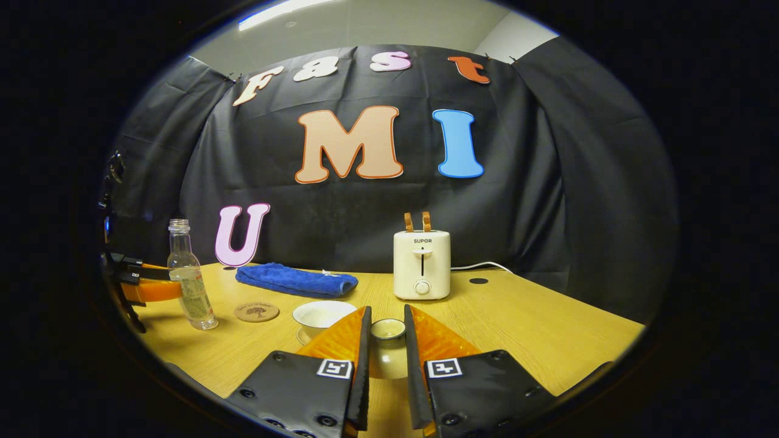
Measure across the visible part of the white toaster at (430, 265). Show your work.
True size ~ 12.9 cm
Opposite edges: (393, 265), (450, 265)
Apparent size = 450 - 393 = 57 px
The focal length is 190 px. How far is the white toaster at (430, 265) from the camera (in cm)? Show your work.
Depth = focal length * true size / apparent size = 190 * 12.9 / 57 = 43.0 cm
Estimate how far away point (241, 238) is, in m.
0.681
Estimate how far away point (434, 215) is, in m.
0.664
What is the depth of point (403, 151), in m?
0.667
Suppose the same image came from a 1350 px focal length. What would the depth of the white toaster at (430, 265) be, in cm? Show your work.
Depth = focal length * true size / apparent size = 1350 * 12.9 / 57 = 305.5 cm
